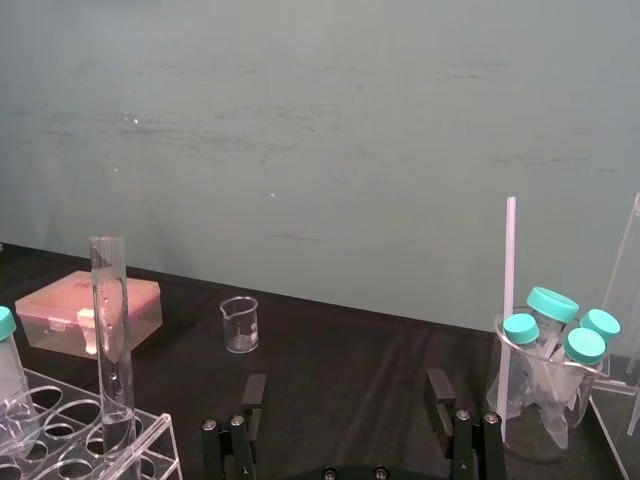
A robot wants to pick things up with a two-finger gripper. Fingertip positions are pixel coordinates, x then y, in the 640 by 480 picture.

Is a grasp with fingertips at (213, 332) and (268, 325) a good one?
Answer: Yes

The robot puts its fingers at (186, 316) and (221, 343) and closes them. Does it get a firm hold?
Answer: No

